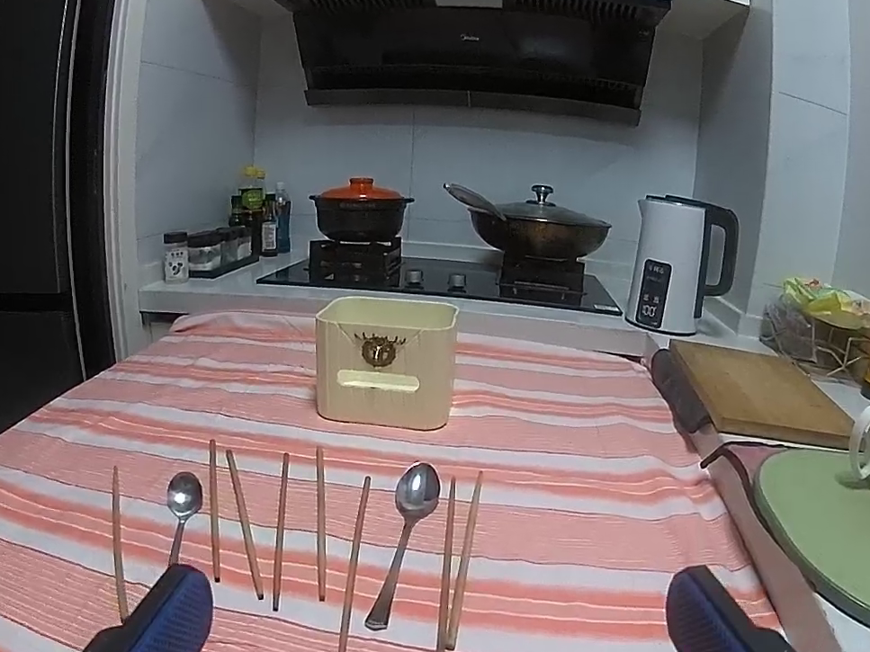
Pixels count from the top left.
Prompt: If you kept only the pixel columns with index above width / 2, would the kettle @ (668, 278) still be visible?
Response: Yes.

Prompt: If the kettle slid sideways at a constant speed, which way, left or right, would get it out of the photo later?
Response: Left.

Prompt: Would swinging the camera left bring the wooden cutting board @ (763, 396) closer to the middle of the image?
Response: No.

